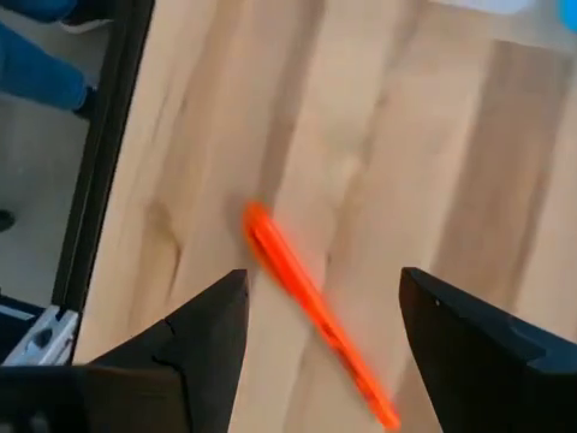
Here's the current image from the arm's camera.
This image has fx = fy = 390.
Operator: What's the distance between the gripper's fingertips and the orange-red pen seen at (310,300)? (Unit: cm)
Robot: Around 9.7 cm to the orange-red pen seen at (310,300).
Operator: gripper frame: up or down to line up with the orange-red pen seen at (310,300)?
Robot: To aim directly at the orange-red pen seen at (310,300), the end effector must shift, in its own frame, down.
